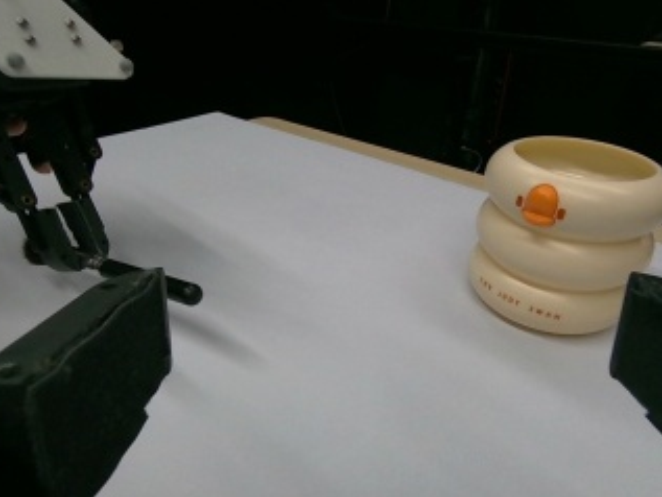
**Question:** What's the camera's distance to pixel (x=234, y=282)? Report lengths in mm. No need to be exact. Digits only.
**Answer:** 319

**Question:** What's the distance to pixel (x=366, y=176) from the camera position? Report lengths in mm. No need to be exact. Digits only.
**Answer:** 490

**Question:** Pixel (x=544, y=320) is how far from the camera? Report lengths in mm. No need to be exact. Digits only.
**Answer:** 261

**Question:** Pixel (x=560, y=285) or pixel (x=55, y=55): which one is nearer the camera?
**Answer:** pixel (x=55, y=55)

